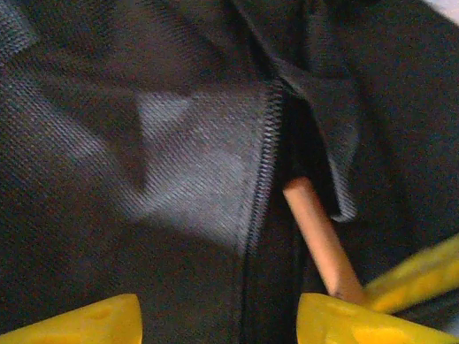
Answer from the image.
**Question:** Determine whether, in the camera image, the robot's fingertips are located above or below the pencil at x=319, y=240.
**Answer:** In the camera image, the robot's fingertips are below the pencil at x=319, y=240.

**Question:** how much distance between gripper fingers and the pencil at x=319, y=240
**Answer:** The gap is 0.047 metres.

